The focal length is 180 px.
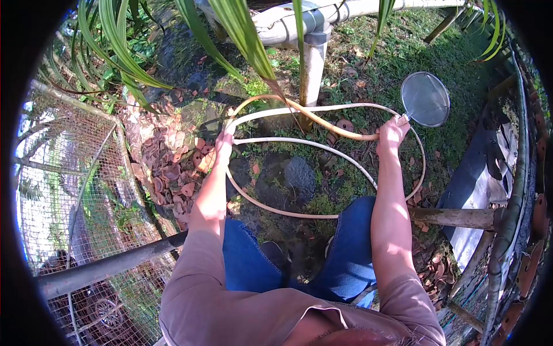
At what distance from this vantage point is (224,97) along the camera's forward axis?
0.810 metres

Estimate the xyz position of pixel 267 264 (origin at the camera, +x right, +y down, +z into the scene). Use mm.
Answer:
(-54, 246, 454)

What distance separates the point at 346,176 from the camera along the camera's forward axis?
764 mm

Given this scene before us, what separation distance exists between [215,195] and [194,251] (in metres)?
0.205

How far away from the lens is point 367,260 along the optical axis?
36.4cm

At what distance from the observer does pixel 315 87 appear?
0.462 metres

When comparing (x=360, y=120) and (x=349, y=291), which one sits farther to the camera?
(x=360, y=120)

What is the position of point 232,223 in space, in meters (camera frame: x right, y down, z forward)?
(-0.158, 0.134, 0.489)

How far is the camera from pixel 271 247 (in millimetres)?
733

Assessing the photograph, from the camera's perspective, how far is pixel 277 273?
1.527ft

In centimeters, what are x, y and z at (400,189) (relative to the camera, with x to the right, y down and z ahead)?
(25.5, 2.7, 33.9)

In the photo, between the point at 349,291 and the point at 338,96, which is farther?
the point at 338,96

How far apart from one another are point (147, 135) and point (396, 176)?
3.925ft

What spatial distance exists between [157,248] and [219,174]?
0.384 metres

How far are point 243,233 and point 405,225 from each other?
0.412 meters

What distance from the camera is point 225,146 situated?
560 millimetres

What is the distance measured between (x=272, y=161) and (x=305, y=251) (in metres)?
0.419

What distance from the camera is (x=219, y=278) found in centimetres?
24.3

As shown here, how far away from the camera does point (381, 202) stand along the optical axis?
0.349m

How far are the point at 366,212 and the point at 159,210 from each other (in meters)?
1.020
